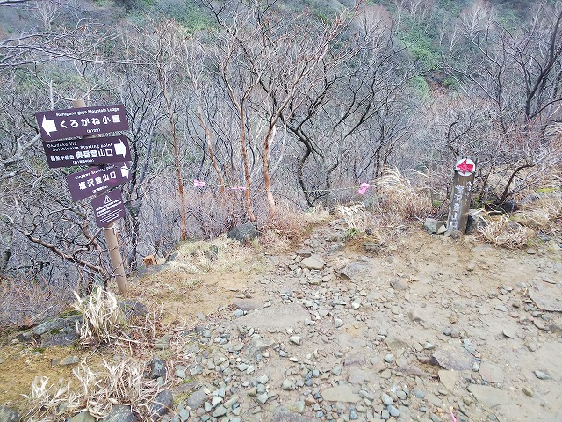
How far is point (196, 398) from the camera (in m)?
2.488
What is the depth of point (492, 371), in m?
2.578
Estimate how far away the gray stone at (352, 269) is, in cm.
410.5
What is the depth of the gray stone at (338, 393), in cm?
245.5
